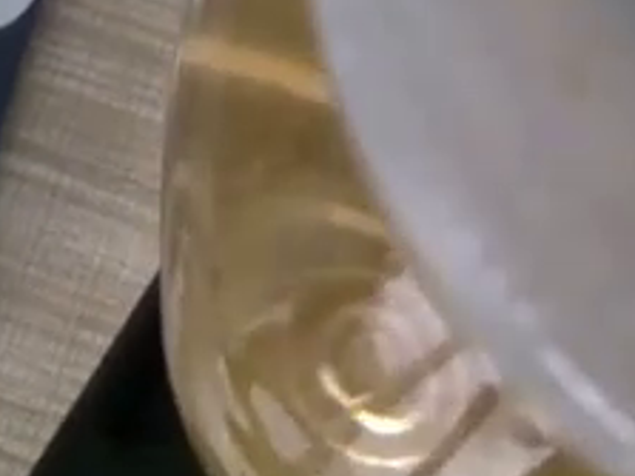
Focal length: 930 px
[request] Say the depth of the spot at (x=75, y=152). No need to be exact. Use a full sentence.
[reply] The spot at (x=75, y=152) sits 20 cm from the camera.
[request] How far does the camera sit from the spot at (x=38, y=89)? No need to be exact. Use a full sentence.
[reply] From the lens, the spot at (x=38, y=89) is about 20 cm away.
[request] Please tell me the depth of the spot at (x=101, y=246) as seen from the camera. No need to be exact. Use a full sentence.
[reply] The z-distance from the camera to the spot at (x=101, y=246) is 20 cm.
